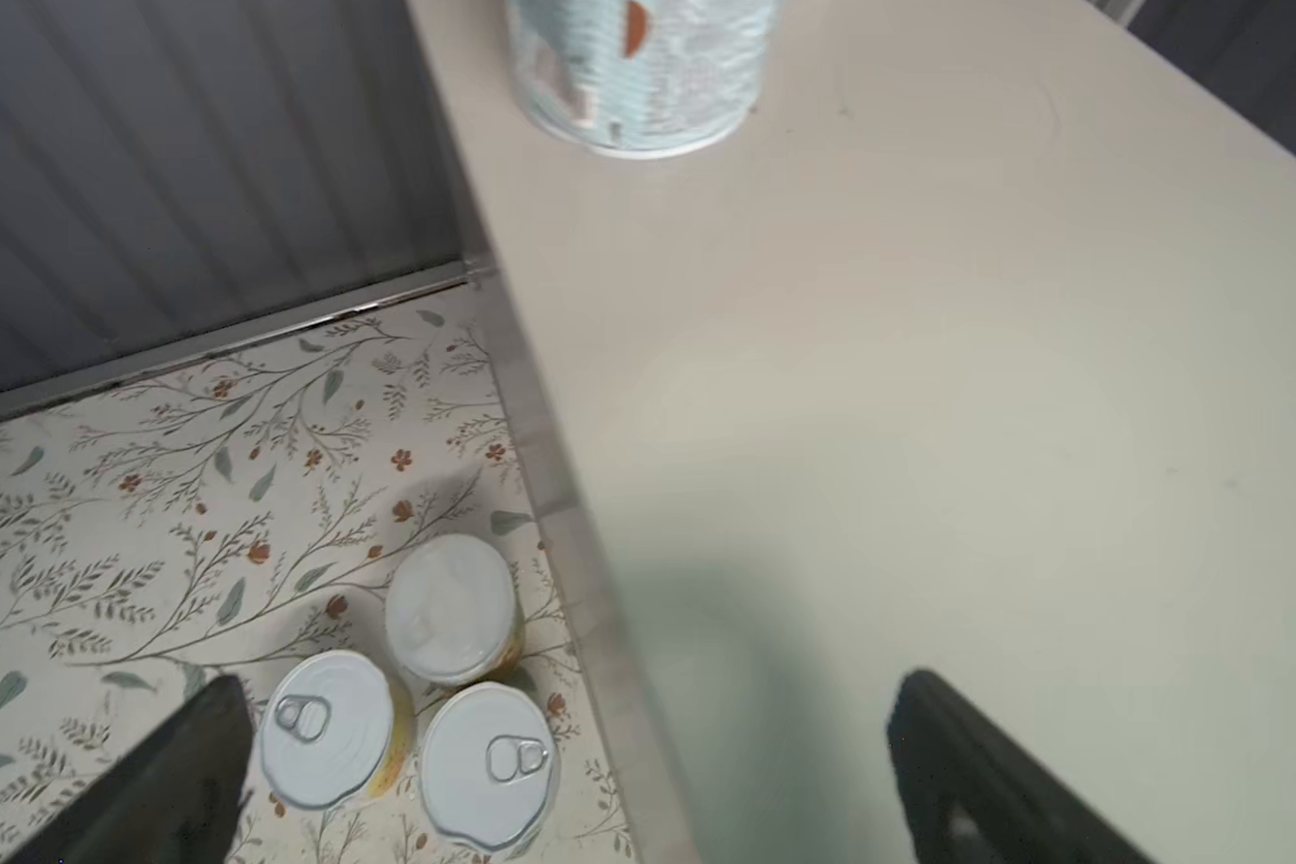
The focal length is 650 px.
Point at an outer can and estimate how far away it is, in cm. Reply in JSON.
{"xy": [488, 751], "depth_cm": 36.0}
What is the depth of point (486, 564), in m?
0.387
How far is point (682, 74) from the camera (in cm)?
16.1
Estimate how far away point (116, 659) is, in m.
0.447
